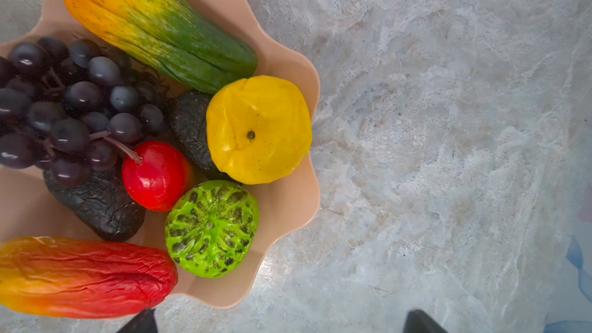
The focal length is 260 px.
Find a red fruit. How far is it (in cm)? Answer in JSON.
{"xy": [156, 178], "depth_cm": 18.8}
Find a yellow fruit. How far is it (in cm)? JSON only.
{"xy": [258, 112], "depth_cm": 16.4}
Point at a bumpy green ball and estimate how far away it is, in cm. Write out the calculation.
Position in the image: (214, 217)
Edge pixels: (175, 204), (248, 249)
Apparent span = sqrt((248 - 175)^2 + (249 - 204)^2) = 86 px
Real span ≈ 6.0 cm
Depth = focal length * real span / apparent span = 260 * 6.0 / 86 = 18.1 cm
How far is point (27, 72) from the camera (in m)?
0.166
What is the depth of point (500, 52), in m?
0.301
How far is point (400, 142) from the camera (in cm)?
29.6
